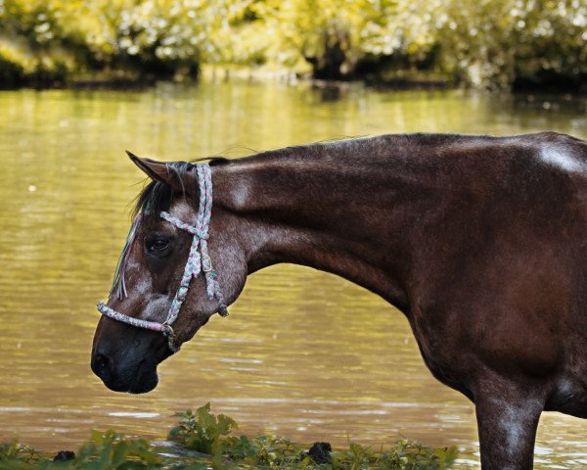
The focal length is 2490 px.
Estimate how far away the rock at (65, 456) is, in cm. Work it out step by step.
Edges: (53, 456), (75, 456)
True span: about 8.3 cm
Span in the image = 75 - 53 = 22 px
Distance from the camera = focal length * true span / span in the image = 2490 * 8.3 / 22 = 939.4 cm
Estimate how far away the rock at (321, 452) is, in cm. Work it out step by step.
Edges: (307, 452), (331, 452)
True span: about 10.0 cm
Span in the image = 331 - 307 = 24 px
Distance from the camera = focal length * true span / span in the image = 2490 * 10.0 / 24 = 1037.5 cm
